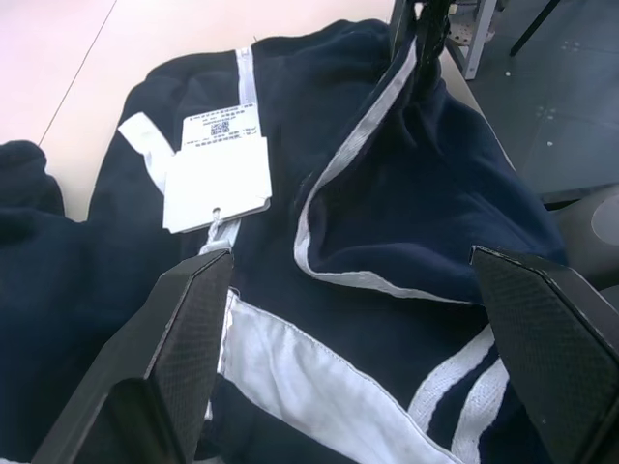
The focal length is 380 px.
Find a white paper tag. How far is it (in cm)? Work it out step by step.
Position in the image: (233, 123)
Edges: (183, 133), (258, 118)
Size in pixels = √((258 − 183)² + (133 − 118)²) = 76 px
Physical size ≈ 5.3 cm
Depth = focal length × physical size / size in pixels = 380 × 5.3 / 76 = 26.5 cm
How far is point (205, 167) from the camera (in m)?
0.239
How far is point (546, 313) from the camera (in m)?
0.071
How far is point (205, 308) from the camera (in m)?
0.079
